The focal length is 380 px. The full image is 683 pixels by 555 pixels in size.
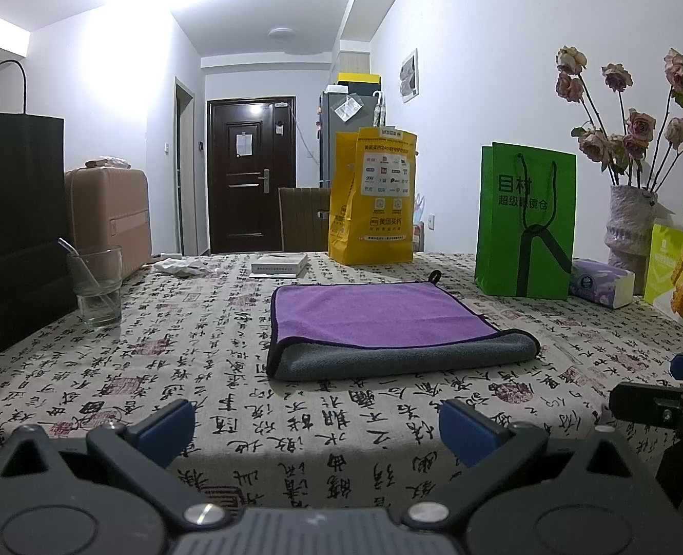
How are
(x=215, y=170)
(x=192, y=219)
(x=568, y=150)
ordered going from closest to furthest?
1. (x=568, y=150)
2. (x=192, y=219)
3. (x=215, y=170)

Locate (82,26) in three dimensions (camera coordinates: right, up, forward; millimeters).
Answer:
(-2203, 2299, 2251)

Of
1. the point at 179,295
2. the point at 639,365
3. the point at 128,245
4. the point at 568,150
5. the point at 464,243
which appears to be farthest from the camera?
the point at 464,243

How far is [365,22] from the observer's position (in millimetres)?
3107

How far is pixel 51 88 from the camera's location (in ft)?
7.59

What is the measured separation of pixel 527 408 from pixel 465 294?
37.2 centimetres

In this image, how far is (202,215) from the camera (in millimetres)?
4628

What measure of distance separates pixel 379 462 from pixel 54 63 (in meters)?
3.84

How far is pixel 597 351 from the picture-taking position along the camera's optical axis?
408mm

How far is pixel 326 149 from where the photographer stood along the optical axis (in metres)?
3.33

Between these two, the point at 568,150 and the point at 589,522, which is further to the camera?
the point at 568,150

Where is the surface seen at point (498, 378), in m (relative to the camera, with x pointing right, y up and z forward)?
(0.158, -0.098, 0.351)

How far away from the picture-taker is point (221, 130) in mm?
4663

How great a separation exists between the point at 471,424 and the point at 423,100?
2.54m

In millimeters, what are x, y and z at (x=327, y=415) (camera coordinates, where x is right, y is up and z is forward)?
(-10, -109, 289)

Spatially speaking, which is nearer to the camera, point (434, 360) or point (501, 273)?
point (434, 360)

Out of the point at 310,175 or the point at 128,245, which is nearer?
the point at 128,245

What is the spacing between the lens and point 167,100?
3058 millimetres

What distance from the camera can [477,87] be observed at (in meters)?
1.56

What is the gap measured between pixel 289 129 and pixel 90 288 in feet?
15.51

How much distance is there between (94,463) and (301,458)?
0.19 meters

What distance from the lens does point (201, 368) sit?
0.36 metres

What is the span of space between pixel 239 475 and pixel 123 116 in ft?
10.46
